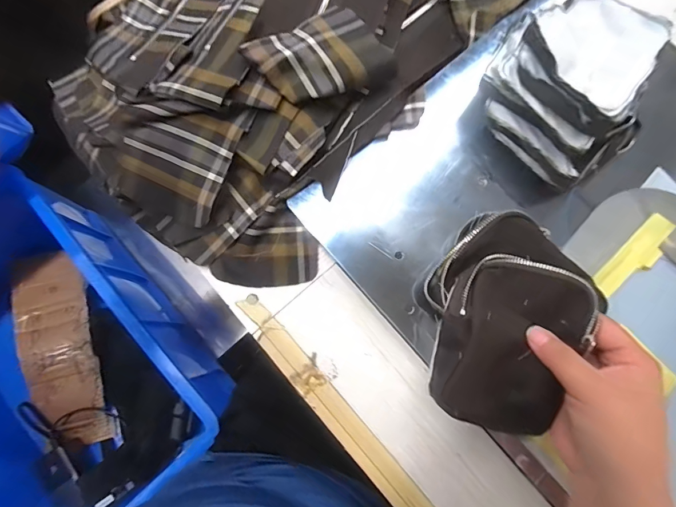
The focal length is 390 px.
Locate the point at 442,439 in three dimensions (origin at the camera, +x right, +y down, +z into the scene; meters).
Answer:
(0.103, 0.184, 0.381)

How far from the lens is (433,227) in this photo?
457mm

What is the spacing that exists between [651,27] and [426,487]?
1.582ft

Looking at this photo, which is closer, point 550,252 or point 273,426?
point 550,252

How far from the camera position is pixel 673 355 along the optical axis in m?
0.41

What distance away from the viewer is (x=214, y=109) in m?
0.37

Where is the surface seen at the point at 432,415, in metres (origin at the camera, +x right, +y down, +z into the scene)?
(0.094, 0.161, 0.383)

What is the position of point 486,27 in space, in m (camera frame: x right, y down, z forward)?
(0.168, -0.257, 0.444)

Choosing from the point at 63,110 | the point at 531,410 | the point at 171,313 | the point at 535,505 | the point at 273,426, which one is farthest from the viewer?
the point at 171,313

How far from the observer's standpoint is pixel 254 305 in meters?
0.41

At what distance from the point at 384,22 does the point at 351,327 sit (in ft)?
1.05

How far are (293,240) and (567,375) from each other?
0.902 feet

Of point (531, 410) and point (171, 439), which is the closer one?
point (531, 410)

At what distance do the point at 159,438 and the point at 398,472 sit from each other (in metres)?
0.46

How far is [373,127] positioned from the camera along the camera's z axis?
0.41 metres

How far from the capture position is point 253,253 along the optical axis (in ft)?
1.35

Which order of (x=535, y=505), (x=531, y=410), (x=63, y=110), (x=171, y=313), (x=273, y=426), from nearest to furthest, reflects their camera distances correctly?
(x=531, y=410) < (x=535, y=505) < (x=63, y=110) < (x=273, y=426) < (x=171, y=313)

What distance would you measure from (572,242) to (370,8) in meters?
0.32

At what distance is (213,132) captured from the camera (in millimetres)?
375

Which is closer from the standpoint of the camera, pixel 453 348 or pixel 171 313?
pixel 453 348

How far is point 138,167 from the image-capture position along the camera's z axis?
40.9cm

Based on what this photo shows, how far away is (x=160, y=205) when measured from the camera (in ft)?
1.34

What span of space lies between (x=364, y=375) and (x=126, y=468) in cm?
49.8
